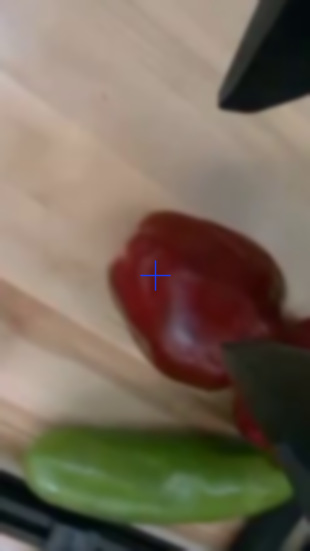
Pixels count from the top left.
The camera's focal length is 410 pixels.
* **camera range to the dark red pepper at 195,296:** 16.7 centimeters
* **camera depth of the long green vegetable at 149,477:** 21.7 centimeters
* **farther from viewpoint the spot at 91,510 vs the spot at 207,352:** The spot at 91,510
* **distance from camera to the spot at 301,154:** 23.2 centimeters
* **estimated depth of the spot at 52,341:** 22.7 centimeters
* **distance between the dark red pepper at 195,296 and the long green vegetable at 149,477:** 11.0 centimeters
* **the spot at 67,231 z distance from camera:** 21.6 centimeters
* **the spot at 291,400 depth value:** 7.0 centimeters
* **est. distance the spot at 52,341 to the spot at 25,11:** 16.5 centimeters
